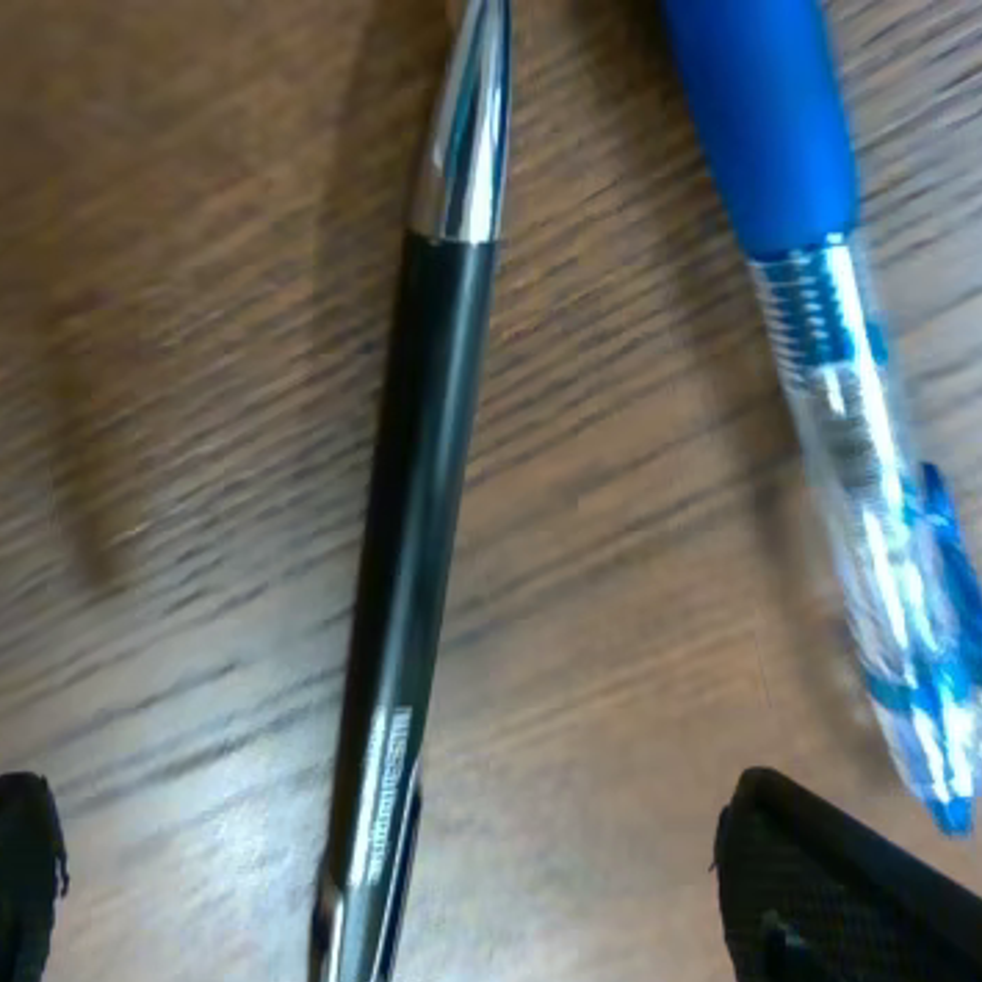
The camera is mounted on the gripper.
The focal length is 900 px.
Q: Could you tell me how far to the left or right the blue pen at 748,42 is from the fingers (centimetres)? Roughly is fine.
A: Right: 3 cm.
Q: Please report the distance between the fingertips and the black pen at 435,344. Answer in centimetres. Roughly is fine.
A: 5 cm.
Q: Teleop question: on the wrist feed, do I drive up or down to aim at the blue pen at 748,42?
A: Up.
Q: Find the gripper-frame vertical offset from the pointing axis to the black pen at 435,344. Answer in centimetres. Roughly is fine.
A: Up: 5 cm.
